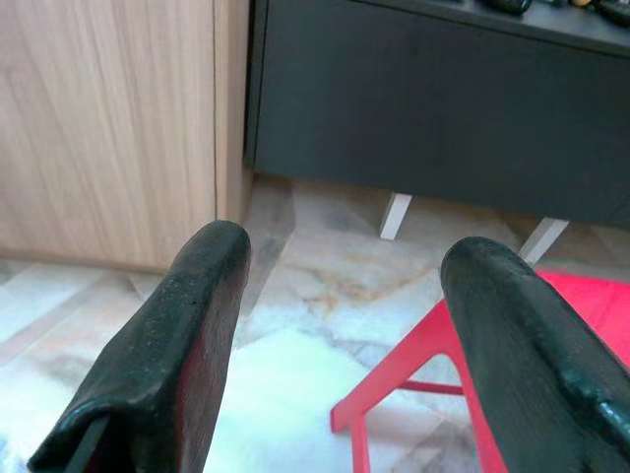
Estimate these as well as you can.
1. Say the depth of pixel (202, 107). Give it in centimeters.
About 50.7 cm.
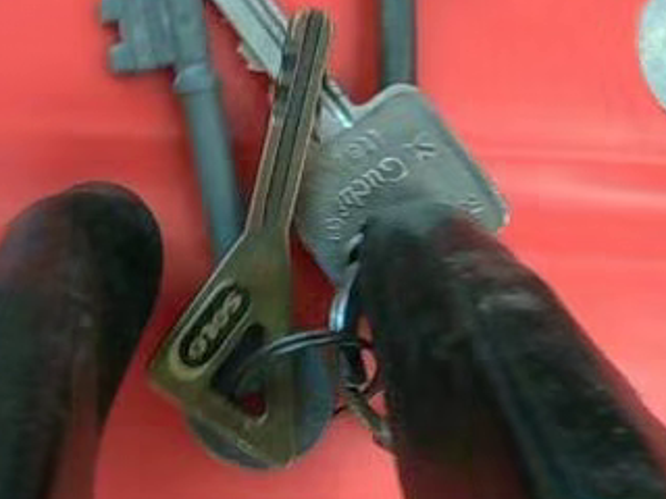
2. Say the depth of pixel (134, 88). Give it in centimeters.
About 10.8 cm.
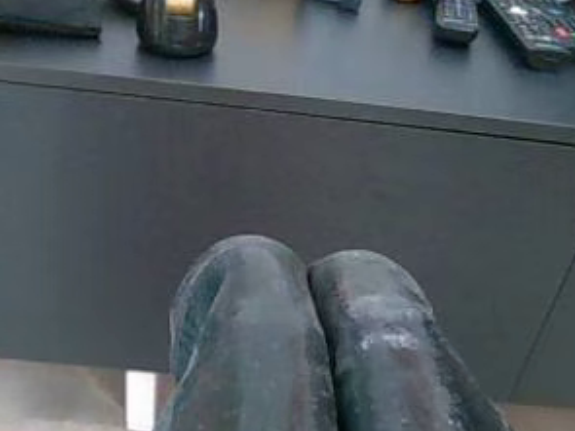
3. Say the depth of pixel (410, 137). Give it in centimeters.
About 67.5 cm.
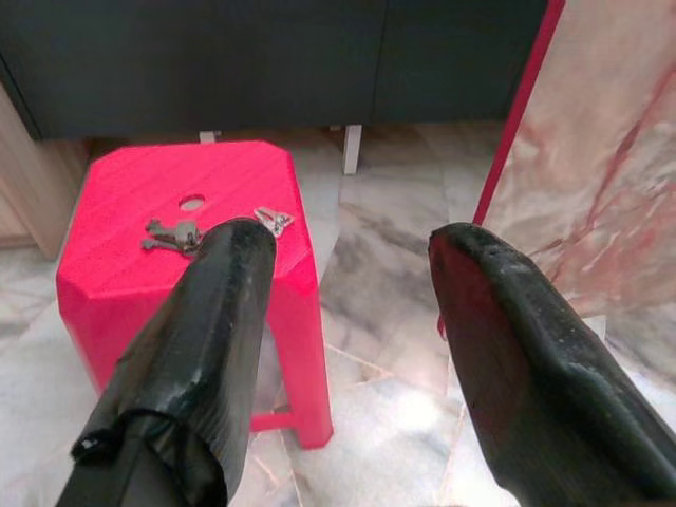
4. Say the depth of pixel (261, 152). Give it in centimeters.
About 60.8 cm.
